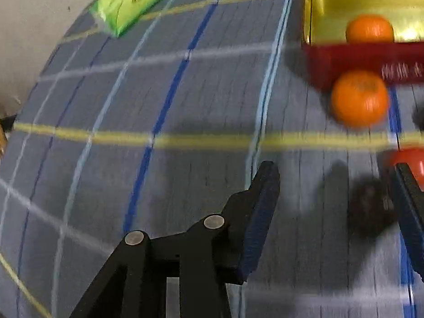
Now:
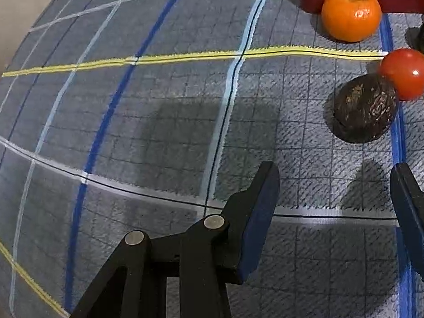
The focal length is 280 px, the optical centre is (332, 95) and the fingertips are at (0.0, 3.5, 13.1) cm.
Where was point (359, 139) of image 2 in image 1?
[371, 234]
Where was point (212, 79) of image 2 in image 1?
[231, 172]
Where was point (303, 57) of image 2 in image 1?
[317, 151]
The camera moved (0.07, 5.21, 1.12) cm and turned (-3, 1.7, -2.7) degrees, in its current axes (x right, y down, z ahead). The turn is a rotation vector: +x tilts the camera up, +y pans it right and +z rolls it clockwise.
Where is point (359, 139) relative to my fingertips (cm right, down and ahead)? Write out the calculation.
Match in image 1: (371, 234)
Lens distortion: too large to triangulate
Depth by eye ≈ 14.1 cm
Right of the camera = (x − centre x) × depth / focal length = (359 − 332) × 14.1 / 280 = 1.4 cm
Down from the camera = (y − centre y) × depth / focal length = (139 − 95) × 14.1 / 280 = 2.2 cm
From the fingertips = (right, down, depth) − fingertips = (1.4, 2.2, 14.1) − (0.0, 3.5, 13.1) = (1.4, -1.3, 1.0) cm
Is that point where the fingertips would close? maybe
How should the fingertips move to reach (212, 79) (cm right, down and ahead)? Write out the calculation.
Match in image 1: (231, 172)
Lens distortion: too large to triangulate
Depth by eye ≈ 18.1 cm
Right of the camera ≈ -8.4 cm
Down from the camera ≈ -1.2 cm
From the fingertips = (right, down, depth) − fingertips = (-8.4, -1.2, 18.1) − (0.0, 3.5, 13.1) = (-8.4, -4.7, 5.0) cm
Is that point where the fingertips would close? no
